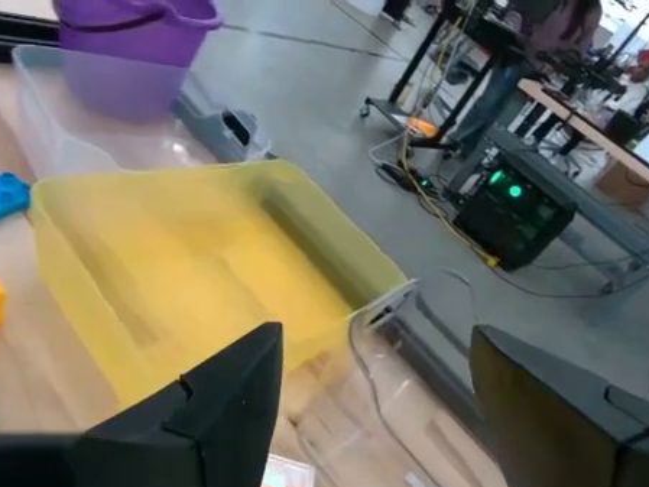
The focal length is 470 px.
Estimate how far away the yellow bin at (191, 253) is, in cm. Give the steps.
Physical size ~ 26.1 cm
Edges: (57, 299), (361, 231)
Apparent size = sqrt((361 - 57)**2 + (299 - 231)**2) = 312 px
Distance from the camera = focal length * physical size / apparent size = 470 * 26.1 / 312 = 39.3 cm
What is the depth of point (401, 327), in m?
0.453
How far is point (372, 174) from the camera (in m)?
2.849
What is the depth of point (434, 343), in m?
0.458
